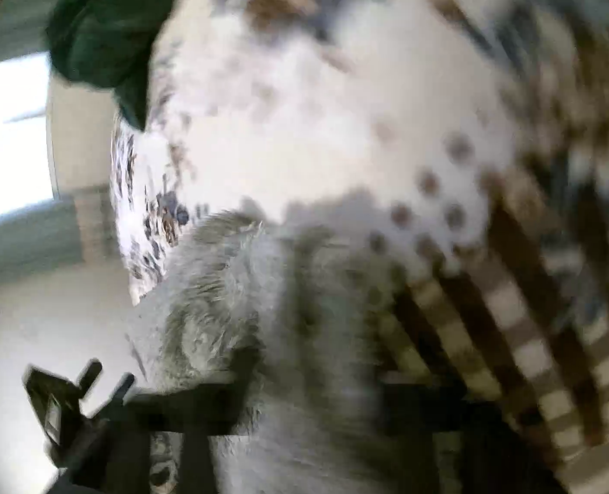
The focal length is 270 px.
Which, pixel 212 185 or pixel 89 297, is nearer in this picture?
pixel 212 185

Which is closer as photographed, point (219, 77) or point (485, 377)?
point (485, 377)

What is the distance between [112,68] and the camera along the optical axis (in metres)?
0.480

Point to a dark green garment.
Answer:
(95, 29)

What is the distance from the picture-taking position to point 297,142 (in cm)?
19.0

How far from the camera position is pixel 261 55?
205 millimetres

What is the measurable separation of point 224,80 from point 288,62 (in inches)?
4.45

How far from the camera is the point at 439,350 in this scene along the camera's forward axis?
13.4 cm

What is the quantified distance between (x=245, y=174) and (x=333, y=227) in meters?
0.114

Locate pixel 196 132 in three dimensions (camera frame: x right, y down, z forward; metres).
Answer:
(-0.142, -0.154, 0.321)

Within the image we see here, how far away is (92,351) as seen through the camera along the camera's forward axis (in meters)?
1.422

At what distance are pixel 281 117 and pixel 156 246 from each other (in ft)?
1.556

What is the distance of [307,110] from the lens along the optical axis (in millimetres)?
178

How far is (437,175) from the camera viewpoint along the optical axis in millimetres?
123

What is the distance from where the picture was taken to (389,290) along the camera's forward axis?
0.154m

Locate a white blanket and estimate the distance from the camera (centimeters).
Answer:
[330,116], 16.5 centimeters

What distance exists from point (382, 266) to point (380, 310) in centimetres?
2.8

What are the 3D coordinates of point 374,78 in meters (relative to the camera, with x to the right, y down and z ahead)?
(0.041, -0.101, 0.136)

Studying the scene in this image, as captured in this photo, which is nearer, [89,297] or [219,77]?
[219,77]
